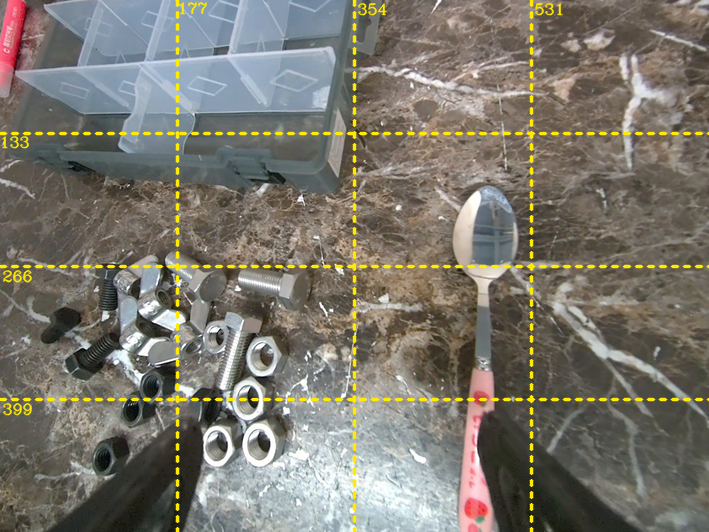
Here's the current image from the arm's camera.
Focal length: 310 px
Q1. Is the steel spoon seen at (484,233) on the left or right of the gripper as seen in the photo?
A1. Confirmed: right.

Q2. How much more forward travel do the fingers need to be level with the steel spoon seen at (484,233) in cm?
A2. Close to 9.5 cm.

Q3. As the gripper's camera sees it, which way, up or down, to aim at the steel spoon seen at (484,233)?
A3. Direction: up.

